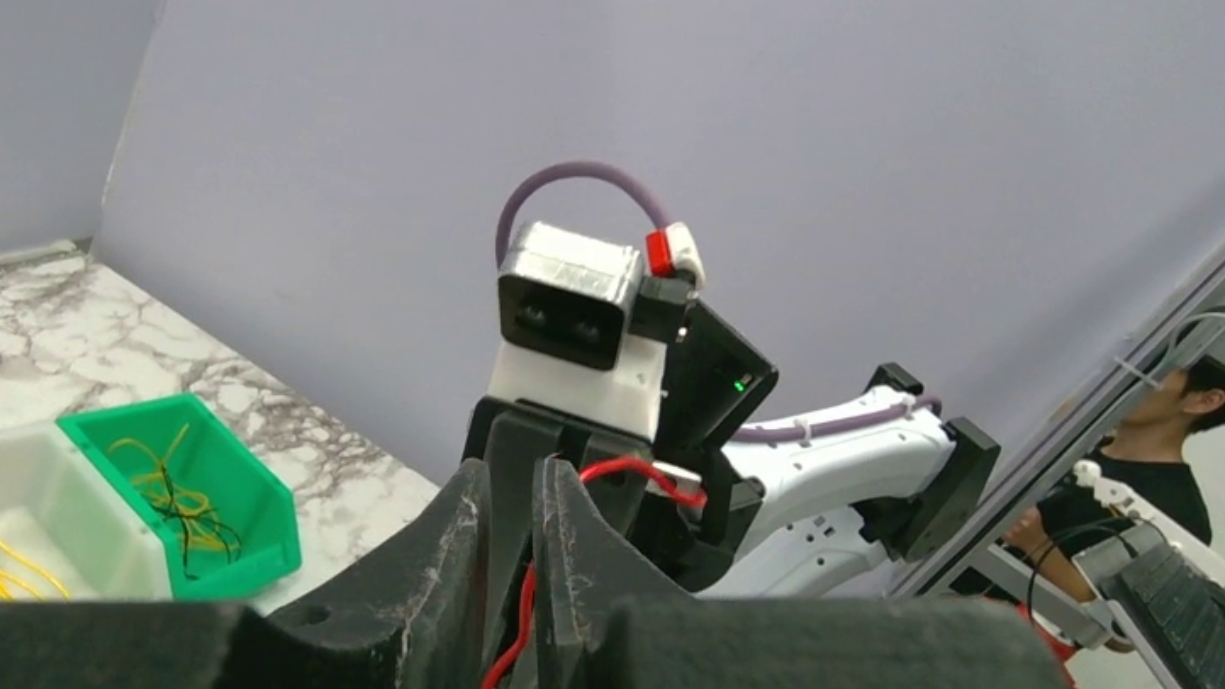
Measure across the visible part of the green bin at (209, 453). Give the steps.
Physical size: about 18.5 cm
Edge pixels: (137, 404), (262, 588)
Apparent size = sqrt((262 - 137)^2 + (588 - 404)^2) = 222 px
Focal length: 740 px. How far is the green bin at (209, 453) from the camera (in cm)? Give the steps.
Distance = focal length * physical size / apparent size = 740 * 18.5 / 222 = 61.7 cm
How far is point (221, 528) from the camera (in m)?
0.625
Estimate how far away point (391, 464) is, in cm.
85.7
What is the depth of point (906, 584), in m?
0.760
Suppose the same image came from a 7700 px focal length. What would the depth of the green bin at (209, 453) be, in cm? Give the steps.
Distance = focal length * physical size / apparent size = 7700 * 18.5 / 222 = 641.7 cm
